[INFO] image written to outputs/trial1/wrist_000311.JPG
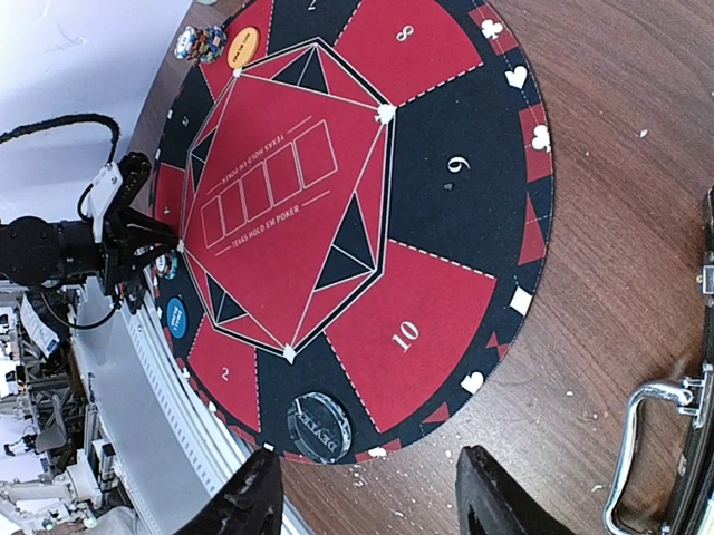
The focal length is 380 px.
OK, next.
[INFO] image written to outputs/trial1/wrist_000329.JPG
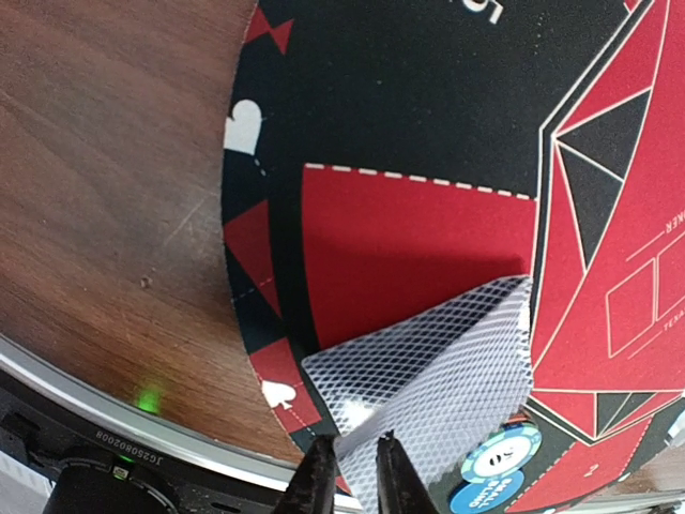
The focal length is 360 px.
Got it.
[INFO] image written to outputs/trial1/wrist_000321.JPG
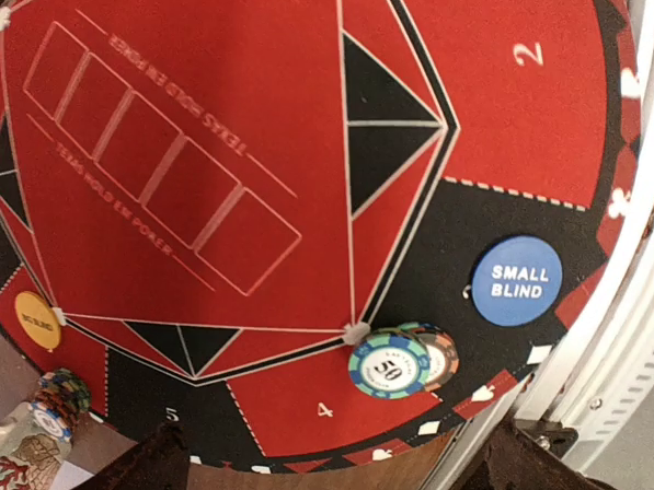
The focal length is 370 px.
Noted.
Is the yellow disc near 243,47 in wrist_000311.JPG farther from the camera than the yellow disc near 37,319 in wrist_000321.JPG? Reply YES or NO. YES
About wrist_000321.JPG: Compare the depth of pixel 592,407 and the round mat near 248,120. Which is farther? pixel 592,407
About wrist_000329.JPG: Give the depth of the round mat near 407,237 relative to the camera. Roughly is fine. 11 centimeters
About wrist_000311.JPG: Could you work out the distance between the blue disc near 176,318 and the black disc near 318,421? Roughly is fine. 24 centimeters
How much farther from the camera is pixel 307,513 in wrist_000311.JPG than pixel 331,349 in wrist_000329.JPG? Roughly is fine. 18 centimeters
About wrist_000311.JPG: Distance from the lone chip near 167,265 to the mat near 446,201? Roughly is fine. 36 centimeters
